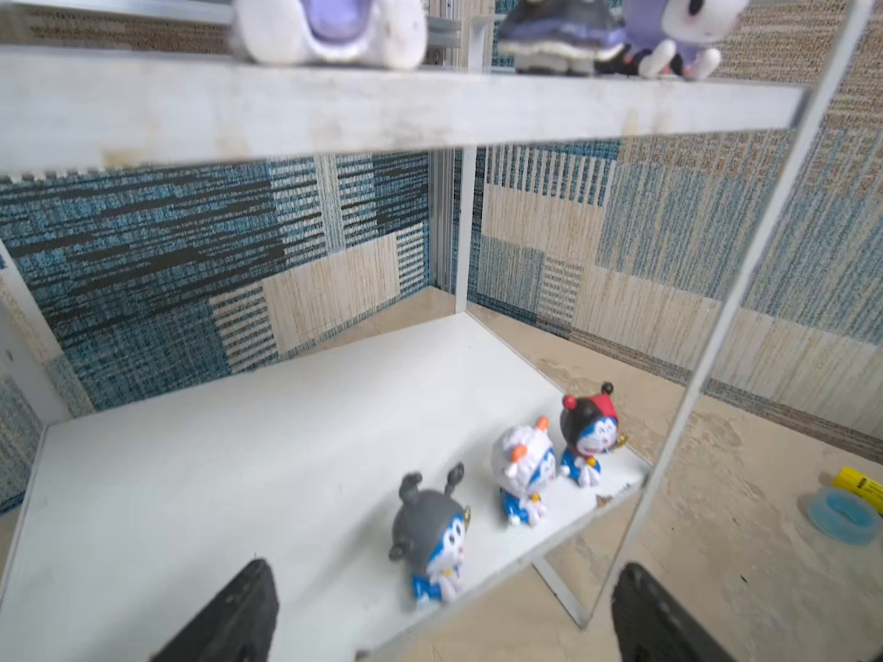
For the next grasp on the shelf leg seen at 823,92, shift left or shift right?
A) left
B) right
B
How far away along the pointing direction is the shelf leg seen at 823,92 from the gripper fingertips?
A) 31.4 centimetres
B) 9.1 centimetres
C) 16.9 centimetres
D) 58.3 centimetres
B
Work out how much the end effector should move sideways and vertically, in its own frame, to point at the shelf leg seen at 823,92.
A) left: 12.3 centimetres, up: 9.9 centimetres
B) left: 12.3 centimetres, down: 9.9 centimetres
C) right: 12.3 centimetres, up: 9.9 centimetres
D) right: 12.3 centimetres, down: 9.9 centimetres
C
